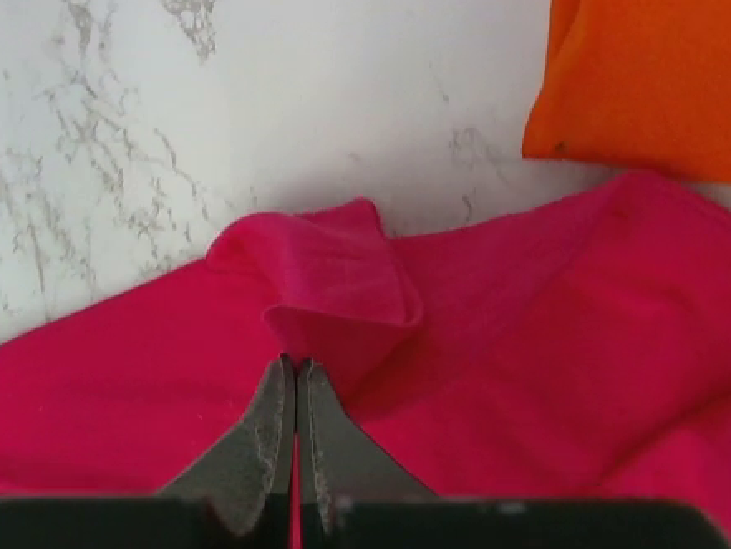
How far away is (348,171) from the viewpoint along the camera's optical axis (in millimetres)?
316

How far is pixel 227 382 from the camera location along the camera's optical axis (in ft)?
1.101

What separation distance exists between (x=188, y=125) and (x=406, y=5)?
13.1 centimetres

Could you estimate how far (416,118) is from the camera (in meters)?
0.303

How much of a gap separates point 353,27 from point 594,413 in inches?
8.08

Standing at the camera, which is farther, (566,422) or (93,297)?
(93,297)

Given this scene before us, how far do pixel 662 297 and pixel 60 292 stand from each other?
328 mm

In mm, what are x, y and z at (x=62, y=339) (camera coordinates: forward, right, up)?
(374, -183, -39)

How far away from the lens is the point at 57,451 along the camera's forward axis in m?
0.367

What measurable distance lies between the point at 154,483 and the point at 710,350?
27.7 centimetres

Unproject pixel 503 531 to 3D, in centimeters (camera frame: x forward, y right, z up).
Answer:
(3.3, 0.7, -1.3)

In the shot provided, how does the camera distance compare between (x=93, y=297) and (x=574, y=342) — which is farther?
(x=93, y=297)

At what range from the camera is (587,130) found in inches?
9.84

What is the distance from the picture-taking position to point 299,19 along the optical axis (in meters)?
0.324

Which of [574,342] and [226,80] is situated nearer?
[574,342]

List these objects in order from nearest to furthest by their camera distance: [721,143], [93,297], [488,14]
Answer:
1. [721,143]
2. [488,14]
3. [93,297]

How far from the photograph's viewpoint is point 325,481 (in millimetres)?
81

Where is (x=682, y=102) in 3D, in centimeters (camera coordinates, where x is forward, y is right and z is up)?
(22.8, 10.6, 5.8)

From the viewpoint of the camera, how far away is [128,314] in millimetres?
359

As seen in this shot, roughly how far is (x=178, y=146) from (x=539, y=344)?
0.706ft

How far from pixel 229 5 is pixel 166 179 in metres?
0.099

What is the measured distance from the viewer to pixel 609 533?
0.110 feet

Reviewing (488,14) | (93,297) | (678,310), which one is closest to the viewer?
(678,310)
